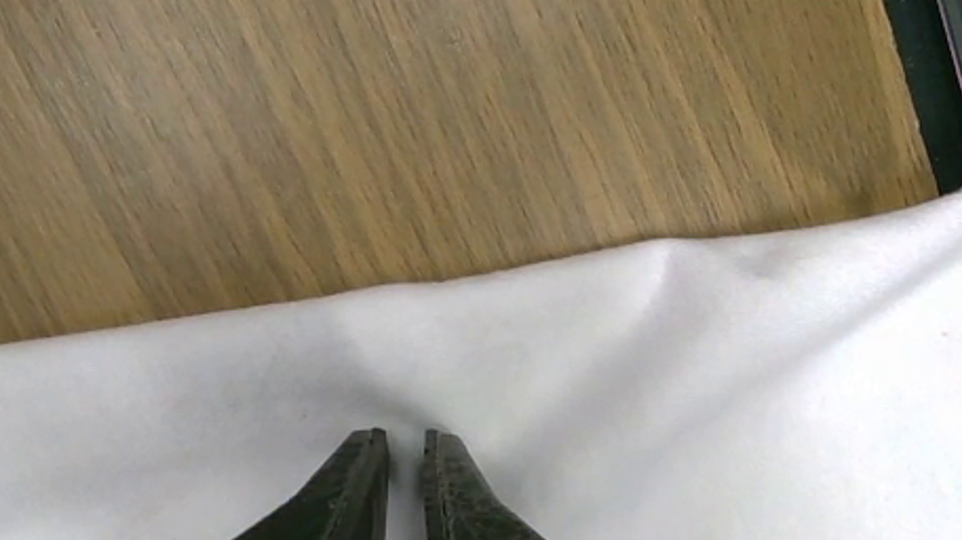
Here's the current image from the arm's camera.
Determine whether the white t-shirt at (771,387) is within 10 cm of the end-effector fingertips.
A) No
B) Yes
B
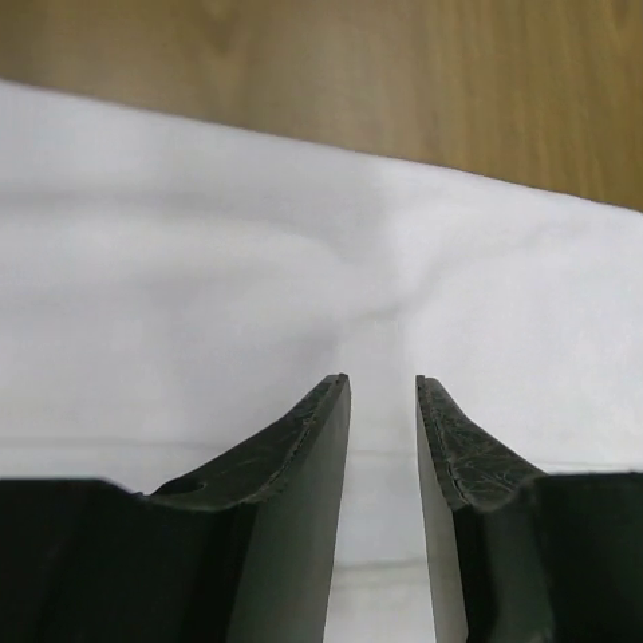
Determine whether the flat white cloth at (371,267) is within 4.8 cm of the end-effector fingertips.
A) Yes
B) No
B
